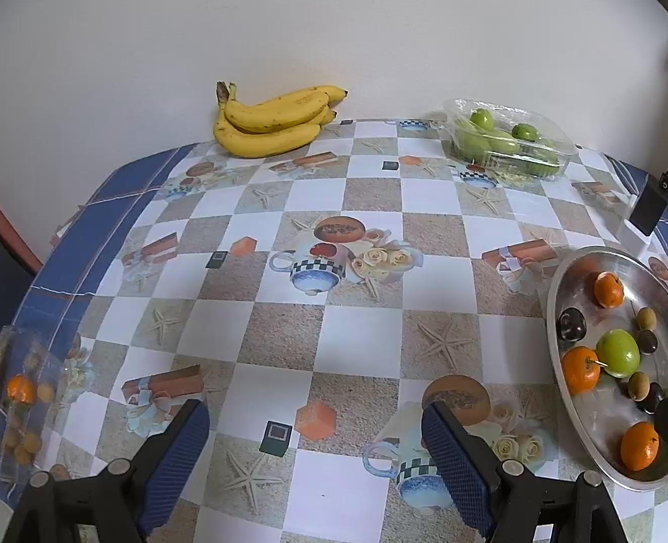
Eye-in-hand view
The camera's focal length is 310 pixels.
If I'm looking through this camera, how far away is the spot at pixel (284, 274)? The camera is 0.300 m from the spot at pixel (284, 274).
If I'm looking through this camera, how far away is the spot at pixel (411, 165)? The camera is 0.390 m from the spot at pixel (411, 165).
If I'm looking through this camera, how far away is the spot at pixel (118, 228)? The camera is 0.417 m from the spot at pixel (118, 228).
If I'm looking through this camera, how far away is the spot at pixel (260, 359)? The camera is 0.245 m from the spot at pixel (260, 359).
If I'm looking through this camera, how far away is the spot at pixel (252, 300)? The camera is 0.285 m from the spot at pixel (252, 300).
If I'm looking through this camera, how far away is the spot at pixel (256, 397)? The camera is 0.223 m from the spot at pixel (256, 397).
